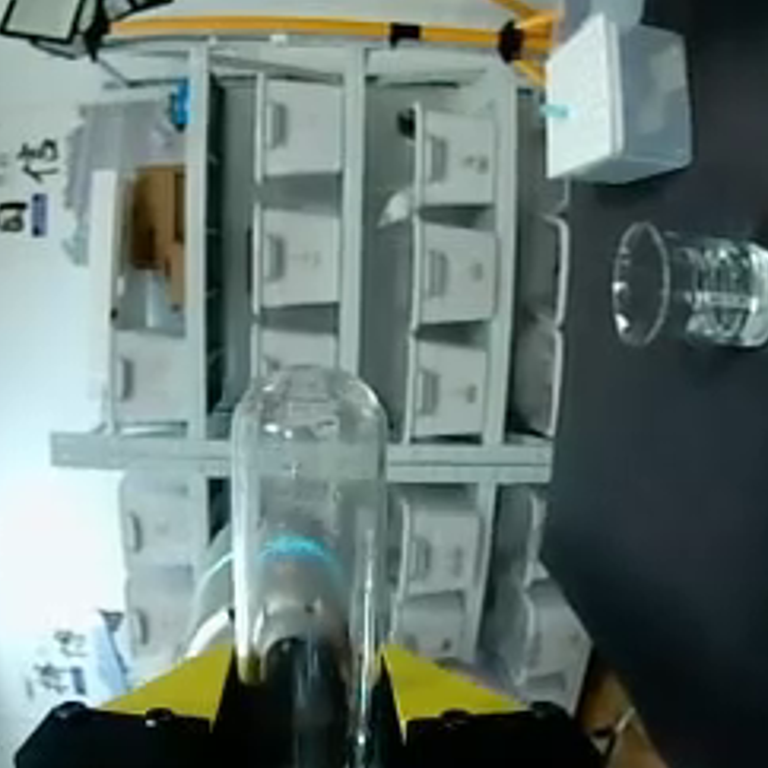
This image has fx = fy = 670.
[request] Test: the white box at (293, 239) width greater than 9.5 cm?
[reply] yep
